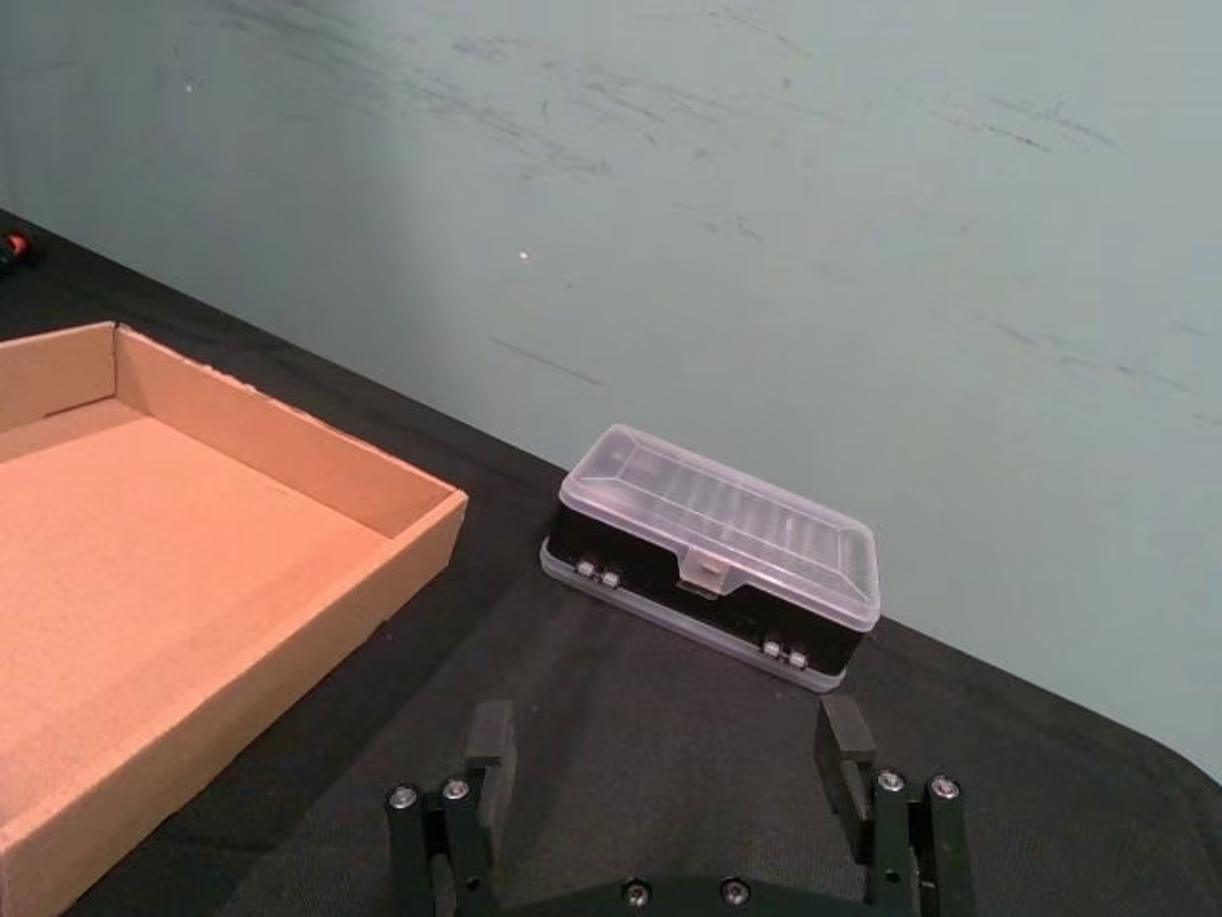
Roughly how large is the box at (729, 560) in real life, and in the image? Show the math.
Actual size ~ 15.0 cm
Edge pixels: (562, 489), (874, 622)
Size in pixels = sqrt((874 - 562)**2 + (622 - 489)**2) = 339 px
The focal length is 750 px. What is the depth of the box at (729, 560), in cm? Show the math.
Depth = focal length * actual size / size in pixels = 750 * 15.0 / 339 = 33.2 cm
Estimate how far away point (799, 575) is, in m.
0.342
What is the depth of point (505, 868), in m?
0.229
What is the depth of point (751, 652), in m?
0.349
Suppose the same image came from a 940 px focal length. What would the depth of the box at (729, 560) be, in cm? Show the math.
Depth = focal length * actual size / size in pixels = 940 * 15.0 / 339 = 41.6 cm
